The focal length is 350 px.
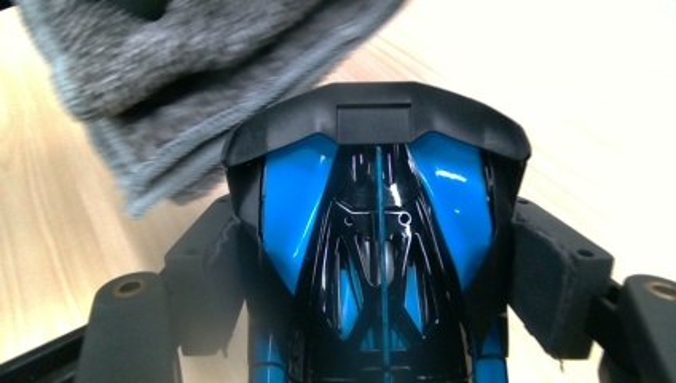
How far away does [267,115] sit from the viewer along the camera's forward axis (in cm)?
7.6

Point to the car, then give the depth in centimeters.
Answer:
[380,216], 7.5 centimeters

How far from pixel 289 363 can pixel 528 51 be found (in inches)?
12.03

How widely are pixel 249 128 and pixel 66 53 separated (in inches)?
2.59

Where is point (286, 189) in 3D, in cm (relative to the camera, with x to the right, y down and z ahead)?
(-1.1, 0.0, 7.6)

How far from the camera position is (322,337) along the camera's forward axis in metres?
0.074

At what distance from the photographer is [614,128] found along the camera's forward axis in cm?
23.5

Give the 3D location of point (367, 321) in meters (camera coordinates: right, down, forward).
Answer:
(0.006, 0.028, 0.074)

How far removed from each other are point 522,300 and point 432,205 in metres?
0.027

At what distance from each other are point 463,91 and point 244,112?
8.27 inches

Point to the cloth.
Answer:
(160,72)

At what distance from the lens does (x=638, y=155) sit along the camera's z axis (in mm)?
222

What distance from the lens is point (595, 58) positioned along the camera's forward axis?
27.3 centimetres

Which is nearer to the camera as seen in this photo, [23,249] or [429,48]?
[23,249]

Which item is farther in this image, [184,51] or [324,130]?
[184,51]

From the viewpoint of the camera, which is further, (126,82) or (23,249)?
(23,249)

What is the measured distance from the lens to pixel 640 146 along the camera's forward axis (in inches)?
8.90

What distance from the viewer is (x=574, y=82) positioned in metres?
0.260

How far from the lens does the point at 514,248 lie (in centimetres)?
7.6
